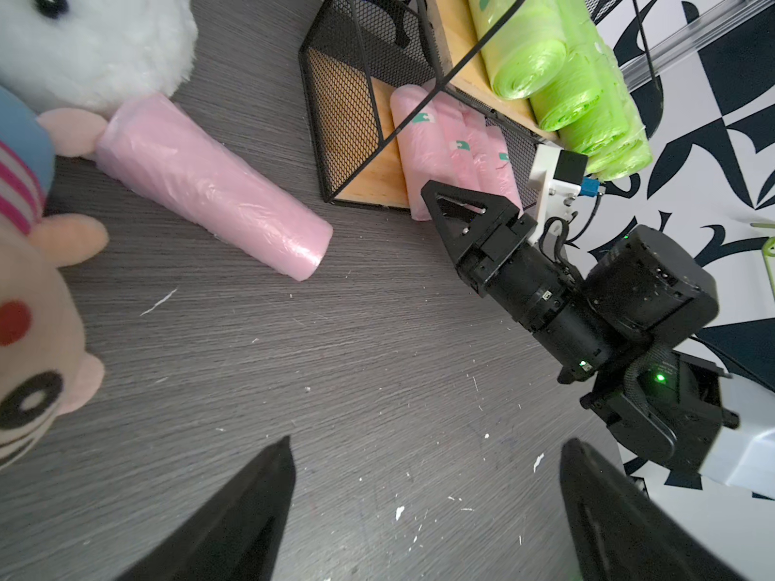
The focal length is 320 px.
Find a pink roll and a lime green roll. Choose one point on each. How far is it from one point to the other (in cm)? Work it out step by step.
Pink roll: at (156, 150), depth: about 18.5 cm
Lime green roll: at (524, 53), depth: about 20.6 cm
Offset in the image plane: about 22.6 cm
Depth offset = 20.6 - 18.5 = 2.1 cm
Distance = sqrt(offset in the image plane^2 + depth offset^2) = sqrt(22.6^2 + 2.1^2) = 22.7 cm
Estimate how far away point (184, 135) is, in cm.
19.4
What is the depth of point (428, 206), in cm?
29.0
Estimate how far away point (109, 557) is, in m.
0.167
